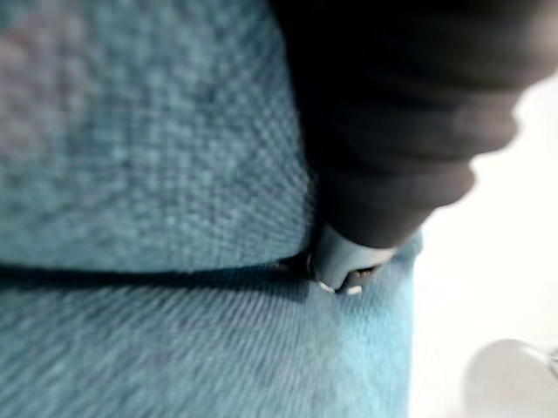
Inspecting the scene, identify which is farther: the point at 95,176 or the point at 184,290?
the point at 184,290

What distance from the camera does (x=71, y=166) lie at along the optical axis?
0.202 ft

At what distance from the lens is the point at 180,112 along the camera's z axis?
0.219 feet

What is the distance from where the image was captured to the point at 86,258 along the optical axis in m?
0.061

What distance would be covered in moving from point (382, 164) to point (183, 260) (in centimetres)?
6.7

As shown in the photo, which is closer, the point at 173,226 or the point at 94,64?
the point at 94,64

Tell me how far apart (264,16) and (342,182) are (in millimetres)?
44

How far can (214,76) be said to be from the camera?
66mm

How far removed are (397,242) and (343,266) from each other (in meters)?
0.019

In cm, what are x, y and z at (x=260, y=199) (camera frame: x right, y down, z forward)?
(-0.9, -0.6, 9.2)

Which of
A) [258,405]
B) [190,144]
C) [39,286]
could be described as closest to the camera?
[39,286]

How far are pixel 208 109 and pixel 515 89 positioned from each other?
0.067m

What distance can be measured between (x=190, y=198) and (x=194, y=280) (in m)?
0.031

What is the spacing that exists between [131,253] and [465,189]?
92mm

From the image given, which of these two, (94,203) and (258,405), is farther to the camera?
(258,405)

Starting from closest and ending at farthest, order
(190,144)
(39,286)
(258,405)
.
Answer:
1. (39,286)
2. (190,144)
3. (258,405)

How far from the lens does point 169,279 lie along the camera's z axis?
8.3cm

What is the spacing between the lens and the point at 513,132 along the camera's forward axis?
6.1 centimetres

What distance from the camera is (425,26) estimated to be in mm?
59

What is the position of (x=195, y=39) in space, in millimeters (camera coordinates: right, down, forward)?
(-20, -39, 59)

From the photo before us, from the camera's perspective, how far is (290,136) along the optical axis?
8.4 centimetres

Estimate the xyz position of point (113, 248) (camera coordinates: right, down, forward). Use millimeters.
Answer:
(-46, 9, 72)

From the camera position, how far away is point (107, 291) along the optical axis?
0.064m
